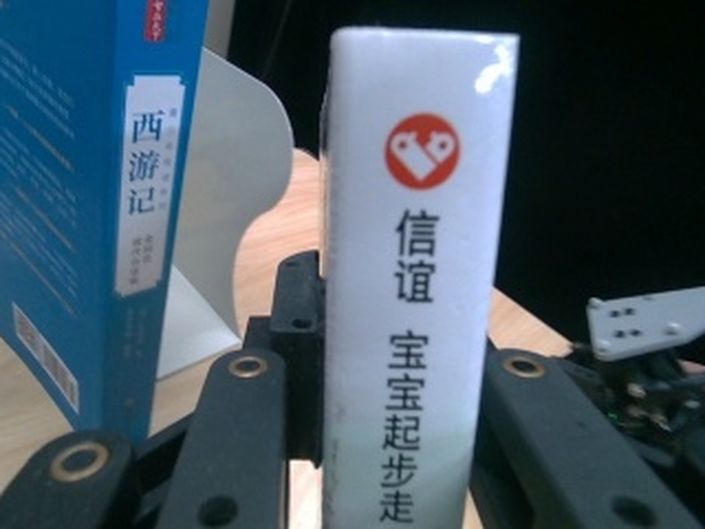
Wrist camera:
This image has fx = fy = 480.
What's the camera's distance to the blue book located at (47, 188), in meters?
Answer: Roughly 0.173 m
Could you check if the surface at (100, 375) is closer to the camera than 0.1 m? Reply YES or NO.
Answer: NO
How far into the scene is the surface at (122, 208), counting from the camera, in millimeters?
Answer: Roughly 152 mm
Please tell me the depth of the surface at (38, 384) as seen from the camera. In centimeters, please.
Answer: Roughly 25.7 cm
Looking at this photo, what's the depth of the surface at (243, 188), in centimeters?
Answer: Roughly 29.5 cm
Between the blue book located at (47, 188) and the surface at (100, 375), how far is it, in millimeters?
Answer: Roughly 82 mm
